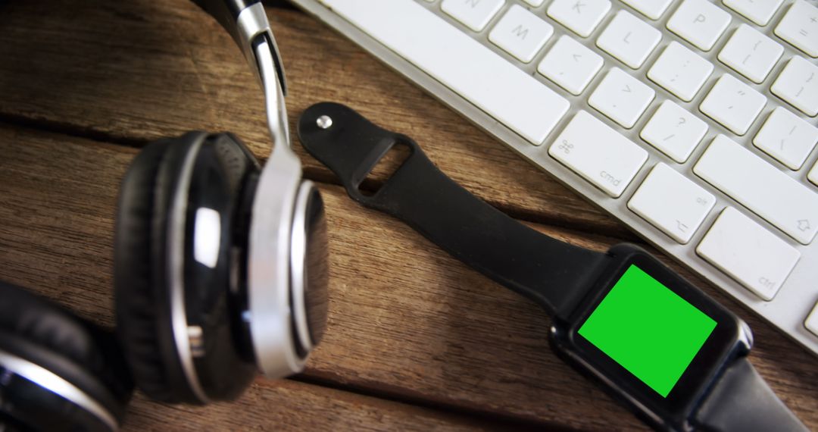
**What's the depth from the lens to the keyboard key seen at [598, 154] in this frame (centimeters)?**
25.4 centimeters from the camera.

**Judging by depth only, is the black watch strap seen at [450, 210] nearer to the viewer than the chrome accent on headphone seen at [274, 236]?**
No.

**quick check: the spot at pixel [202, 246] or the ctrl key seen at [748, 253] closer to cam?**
Going with the spot at pixel [202, 246].

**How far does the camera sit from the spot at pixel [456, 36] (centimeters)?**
Depth: 26.8 centimeters.

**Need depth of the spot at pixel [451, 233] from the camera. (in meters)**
About 0.254 meters.

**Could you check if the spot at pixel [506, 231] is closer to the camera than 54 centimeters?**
Yes.

